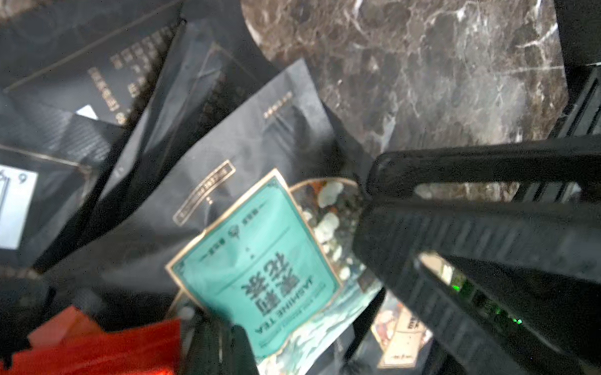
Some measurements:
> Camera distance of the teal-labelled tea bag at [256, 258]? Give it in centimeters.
9 cm
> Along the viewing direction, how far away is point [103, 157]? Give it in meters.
0.08 m
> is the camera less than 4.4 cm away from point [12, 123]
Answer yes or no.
no
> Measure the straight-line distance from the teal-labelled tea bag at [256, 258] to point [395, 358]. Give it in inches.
4 in
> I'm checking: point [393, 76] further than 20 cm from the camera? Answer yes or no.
no
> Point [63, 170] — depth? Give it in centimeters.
7 cm
